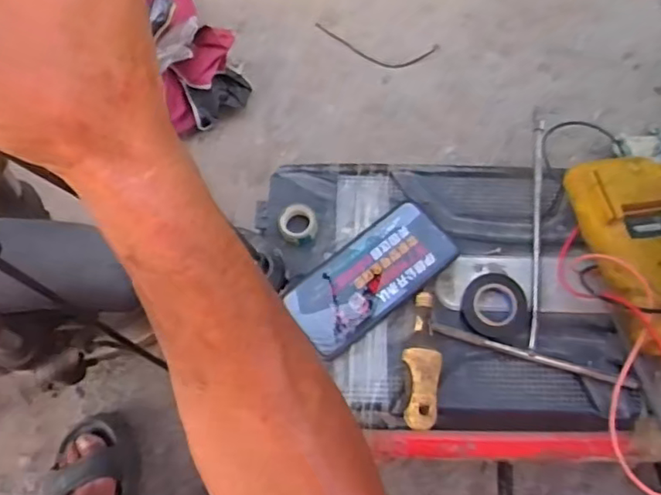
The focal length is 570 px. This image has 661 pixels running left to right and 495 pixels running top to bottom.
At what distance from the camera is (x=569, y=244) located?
21.48 inches

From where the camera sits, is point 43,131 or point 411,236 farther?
point 411,236

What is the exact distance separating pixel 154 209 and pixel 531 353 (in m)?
0.388

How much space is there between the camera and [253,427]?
0.263 m

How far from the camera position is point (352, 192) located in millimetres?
577

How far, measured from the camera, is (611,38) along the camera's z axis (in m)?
1.092

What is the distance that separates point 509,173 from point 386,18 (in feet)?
2.246

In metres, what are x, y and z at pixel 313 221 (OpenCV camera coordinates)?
(-0.016, -0.025, 0.553)

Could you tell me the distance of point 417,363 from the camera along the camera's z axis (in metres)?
0.486

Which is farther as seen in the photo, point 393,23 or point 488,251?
point 393,23

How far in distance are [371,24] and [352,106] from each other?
0.601 ft

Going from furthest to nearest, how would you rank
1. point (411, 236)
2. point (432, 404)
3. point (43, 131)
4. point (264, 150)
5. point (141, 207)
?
point (264, 150), point (411, 236), point (432, 404), point (141, 207), point (43, 131)

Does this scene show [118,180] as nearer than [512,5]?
Yes

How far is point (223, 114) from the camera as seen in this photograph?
1.099 meters

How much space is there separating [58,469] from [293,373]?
0.711 meters

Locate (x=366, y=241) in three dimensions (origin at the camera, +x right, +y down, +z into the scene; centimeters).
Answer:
(3.5, -0.5, 54.4)

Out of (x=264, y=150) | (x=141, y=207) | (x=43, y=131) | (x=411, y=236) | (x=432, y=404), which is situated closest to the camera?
(x=43, y=131)

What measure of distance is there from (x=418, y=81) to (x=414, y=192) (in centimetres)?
54.4

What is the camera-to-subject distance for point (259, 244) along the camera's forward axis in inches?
20.91

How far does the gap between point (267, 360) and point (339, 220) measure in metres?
0.327

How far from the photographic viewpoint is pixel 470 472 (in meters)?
0.788

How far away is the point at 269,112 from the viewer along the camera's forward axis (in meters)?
1.106

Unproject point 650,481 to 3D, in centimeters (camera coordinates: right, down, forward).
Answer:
(45.2, 33.0, 78.6)
